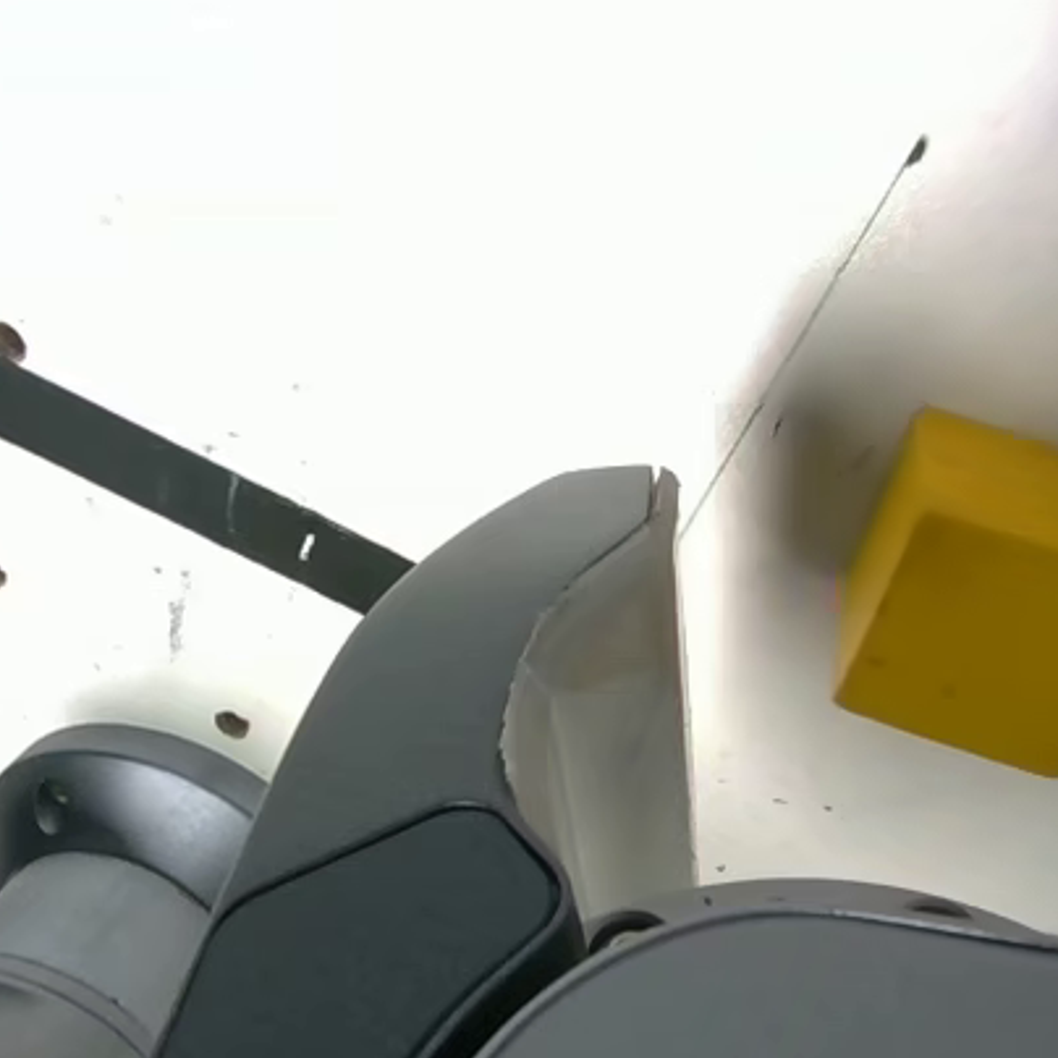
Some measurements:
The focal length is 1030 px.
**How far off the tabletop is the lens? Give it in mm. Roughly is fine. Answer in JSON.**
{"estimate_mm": 174}

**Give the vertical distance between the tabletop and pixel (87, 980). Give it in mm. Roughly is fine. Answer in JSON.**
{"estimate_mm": 54}

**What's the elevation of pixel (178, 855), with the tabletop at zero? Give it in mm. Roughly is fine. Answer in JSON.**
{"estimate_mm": 20}

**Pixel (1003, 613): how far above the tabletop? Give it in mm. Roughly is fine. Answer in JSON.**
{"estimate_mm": 40}

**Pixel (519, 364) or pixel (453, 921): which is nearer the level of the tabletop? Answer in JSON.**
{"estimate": "pixel (519, 364)"}

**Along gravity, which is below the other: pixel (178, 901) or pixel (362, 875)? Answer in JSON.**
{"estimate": "pixel (178, 901)"}

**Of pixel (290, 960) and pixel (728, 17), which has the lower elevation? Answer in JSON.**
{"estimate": "pixel (728, 17)"}

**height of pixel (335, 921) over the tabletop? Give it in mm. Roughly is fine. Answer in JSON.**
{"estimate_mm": 132}

